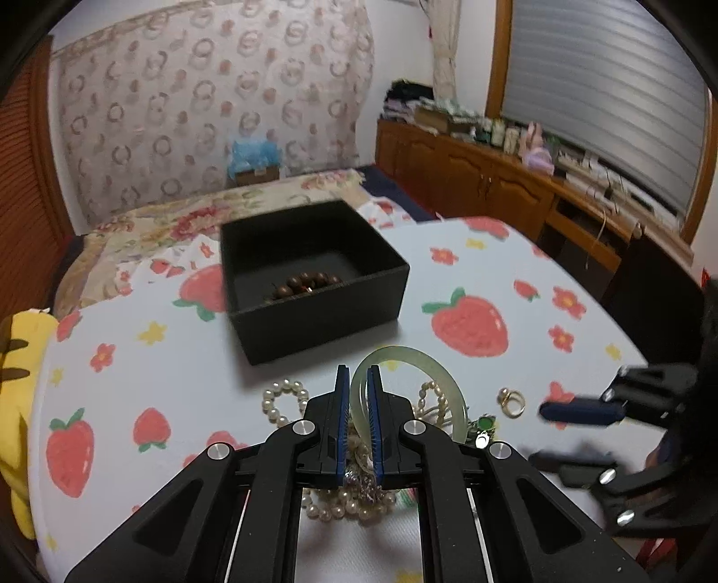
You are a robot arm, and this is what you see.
Seen from the camera, point (487, 207) lies at a depth of 128.8 cm.
Point (354, 271) lies at roughly 27.6 cm from the camera.
The distance between the lens and point (429, 136) is 147.7 cm.
Along the camera's viewing axis, point (138, 308) is 22.0 cm out.
